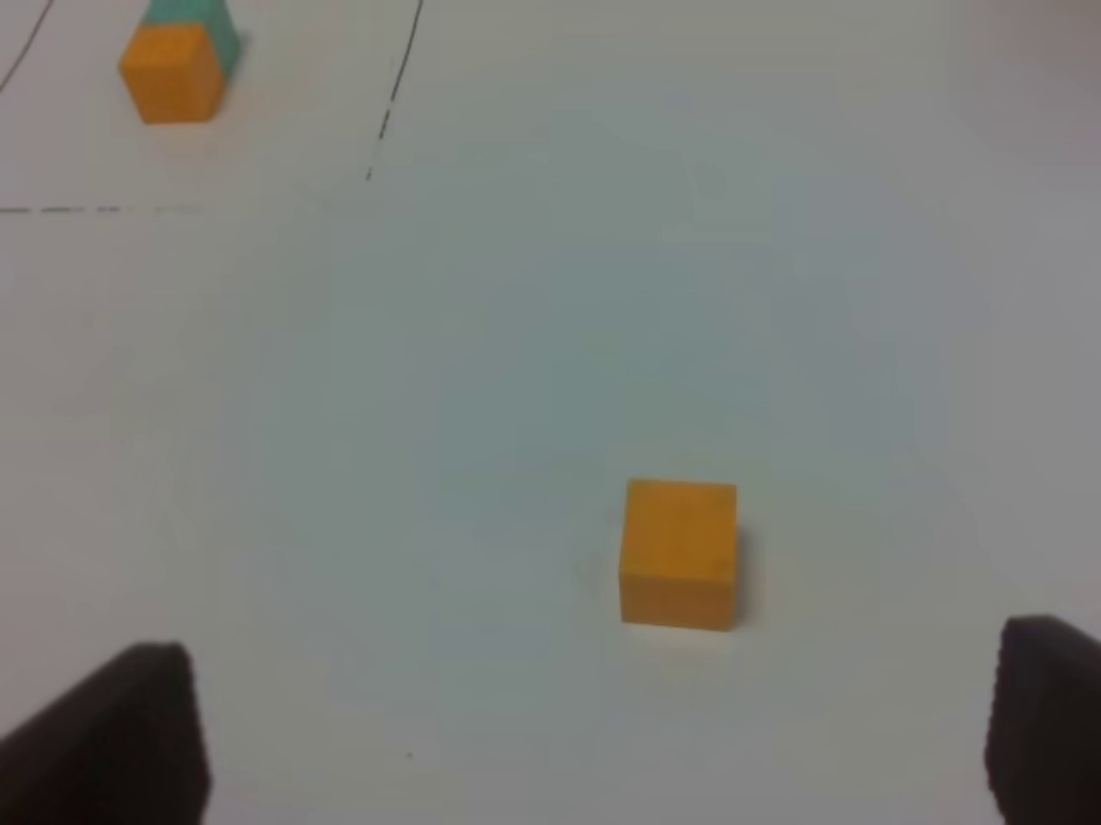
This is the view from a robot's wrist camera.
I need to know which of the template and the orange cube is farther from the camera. The template.
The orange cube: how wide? 1.6 inches.
